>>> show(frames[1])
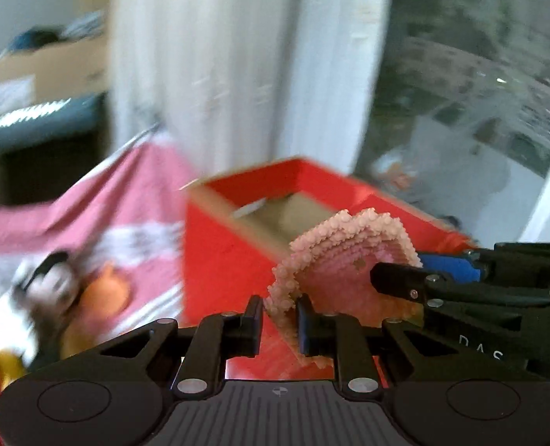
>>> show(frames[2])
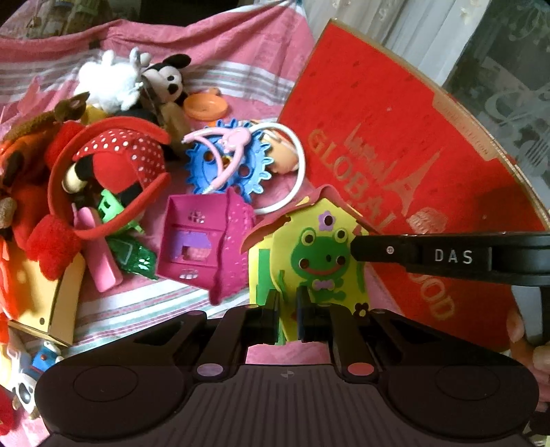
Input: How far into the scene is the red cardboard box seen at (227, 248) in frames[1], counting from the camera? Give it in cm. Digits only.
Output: 32.0
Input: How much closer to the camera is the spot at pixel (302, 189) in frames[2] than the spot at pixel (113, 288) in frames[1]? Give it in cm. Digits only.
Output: 6.3
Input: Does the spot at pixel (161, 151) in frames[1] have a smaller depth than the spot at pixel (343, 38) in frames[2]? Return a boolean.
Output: false
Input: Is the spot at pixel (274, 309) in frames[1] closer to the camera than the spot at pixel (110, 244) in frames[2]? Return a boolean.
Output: true
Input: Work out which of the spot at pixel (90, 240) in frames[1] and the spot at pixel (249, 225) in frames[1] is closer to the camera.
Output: spot at pixel (249, 225) in frames[1]
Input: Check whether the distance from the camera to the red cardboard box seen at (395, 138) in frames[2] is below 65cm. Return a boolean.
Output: true
